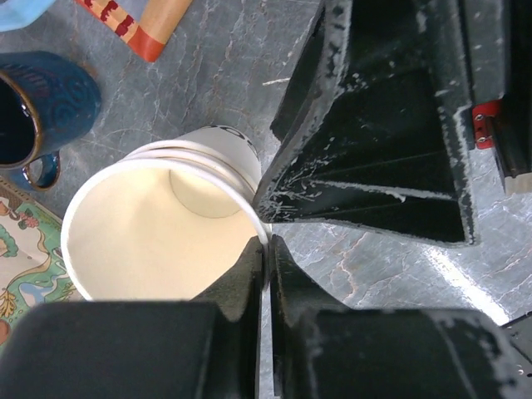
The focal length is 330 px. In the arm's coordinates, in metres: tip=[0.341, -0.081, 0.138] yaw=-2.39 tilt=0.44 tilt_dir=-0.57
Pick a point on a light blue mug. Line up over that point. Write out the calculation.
Light blue mug: pixel (17, 17)
Going straight down, the gripper lands at: (287, 154)
Error right in the image ≈ -0.138 m
Error up in the image ≈ 0.096 m
Image right, in the arm's axes = (cos(yaw), sin(yaw)) = (cos(-2.39), sin(-2.39)) = (-0.731, -0.683)
Image up, in the arm's axes = (-sin(yaw), cos(yaw)) = (0.683, -0.731)
Move = error right * image right + error up * image up = -0.138 * (-0.731, -0.683) + 0.096 * (0.683, -0.731) = (0.166, 0.024) m
Target = tip + move = (0.341, -0.081) + (0.166, 0.024) = (0.507, -0.057) m
Distance to move = sqrt(0.166^2 + 0.024^2) = 0.168 m
Lined up before moving (within 0.02 m)? 0.168 >= 0.02, so no
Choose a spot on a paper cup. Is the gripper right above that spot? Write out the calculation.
Paper cup: pixel (161, 222)
Going straight down, the gripper lands at: (287, 154)
Error right in the image ≈ -0.064 m
Error up in the image ≈ -0.009 m
Image right, in the arm's axes = (cos(yaw), sin(yaw)) = (cos(-2.39), sin(-2.39)) = (-0.731, -0.683)
Image up, in the arm's axes = (-sin(yaw), cos(yaw)) = (0.683, -0.731)
Move = error right * image right + error up * image up = -0.064 * (-0.731, -0.683) + (-0.009) * (0.683, -0.731) = (0.041, 0.050) m
Target = tip + move = (0.341, -0.081) + (0.041, 0.050) = (0.382, -0.031) m
Distance to move = sqrt(0.041^2 + 0.050^2) = 0.065 m
Lined up (within 0.02 m)? 0.065 >= 0.02, so no
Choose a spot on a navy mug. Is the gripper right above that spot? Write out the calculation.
Navy mug: pixel (51, 99)
Going straight down, the gripper lands at: (287, 154)
Error right in the image ≈ -0.138 m
Error up in the image ≈ 0.054 m
Image right, in the arm's axes = (cos(yaw), sin(yaw)) = (cos(-2.39), sin(-2.39)) = (-0.731, -0.683)
Image up, in the arm's axes = (-sin(yaw), cos(yaw)) = (0.683, -0.731)
Move = error right * image right + error up * image up = -0.138 * (-0.731, -0.683) + 0.054 * (0.683, -0.731) = (0.138, 0.055) m
Target = tip + move = (0.341, -0.081) + (0.138, 0.055) = (0.479, -0.026) m
Distance to move = sqrt(0.138^2 + 0.055^2) = 0.149 m
Lined up (within 0.02 m)? 0.149 >= 0.02, so no
